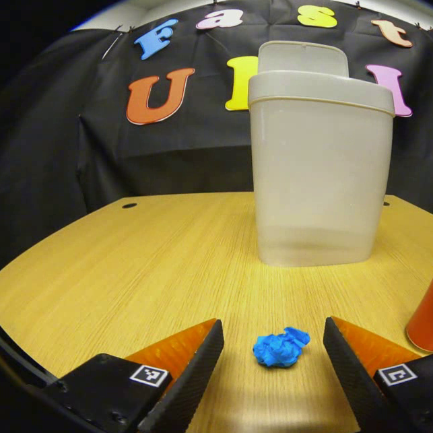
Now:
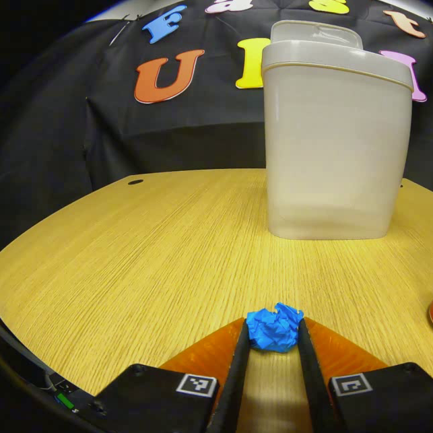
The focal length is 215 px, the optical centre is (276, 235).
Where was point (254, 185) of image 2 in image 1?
[245, 211]
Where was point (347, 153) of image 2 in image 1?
[329, 185]
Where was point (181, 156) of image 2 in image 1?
[173, 179]
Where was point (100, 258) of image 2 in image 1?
[102, 284]
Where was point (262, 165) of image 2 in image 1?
[252, 187]
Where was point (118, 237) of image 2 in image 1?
[118, 263]
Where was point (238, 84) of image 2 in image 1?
[227, 106]
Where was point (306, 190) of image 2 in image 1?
[292, 221]
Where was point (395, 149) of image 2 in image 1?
[376, 178]
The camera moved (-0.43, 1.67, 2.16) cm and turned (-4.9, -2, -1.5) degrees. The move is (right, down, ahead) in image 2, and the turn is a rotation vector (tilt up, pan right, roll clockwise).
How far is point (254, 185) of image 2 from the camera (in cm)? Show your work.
Same point in image 1: (245, 211)
Lens distortion: too large to triangulate
Estimated depth ≈ 48.6 cm
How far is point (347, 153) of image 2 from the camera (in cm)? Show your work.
Same point in image 1: (329, 185)
Lens distortion: too large to triangulate
Estimated depth ≈ 20.7 cm
